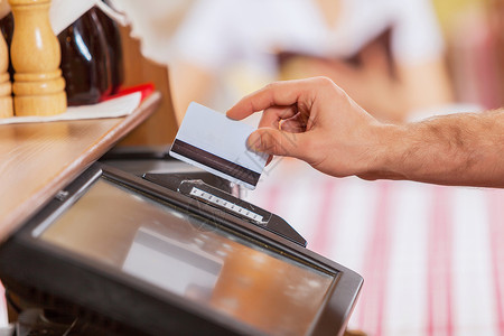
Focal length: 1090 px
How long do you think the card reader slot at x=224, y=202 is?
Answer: roughly 81 millimetres
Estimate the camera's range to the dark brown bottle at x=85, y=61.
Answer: roughly 1140 millimetres
